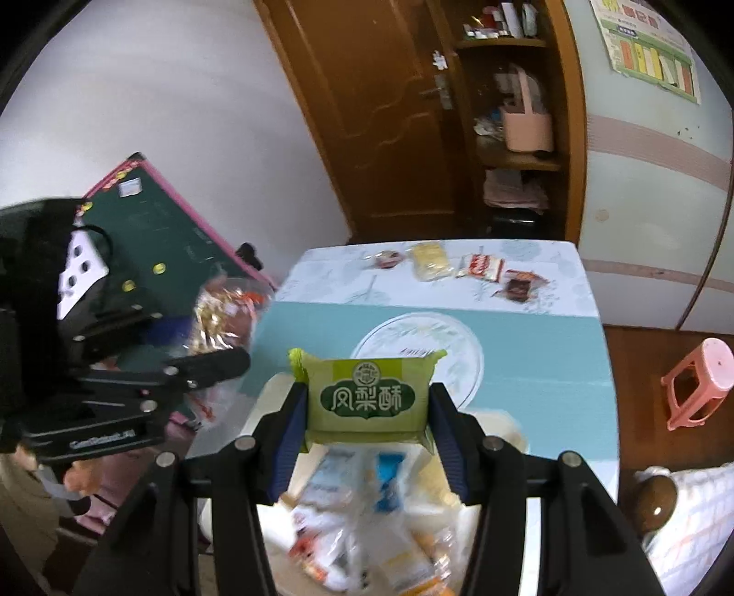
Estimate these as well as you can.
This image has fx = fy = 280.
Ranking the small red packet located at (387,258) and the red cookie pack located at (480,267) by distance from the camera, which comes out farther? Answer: small red packet
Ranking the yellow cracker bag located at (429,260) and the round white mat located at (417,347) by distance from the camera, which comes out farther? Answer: yellow cracker bag
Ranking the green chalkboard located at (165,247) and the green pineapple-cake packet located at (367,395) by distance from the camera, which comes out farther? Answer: green chalkboard
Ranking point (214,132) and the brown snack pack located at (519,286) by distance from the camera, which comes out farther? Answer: point (214,132)
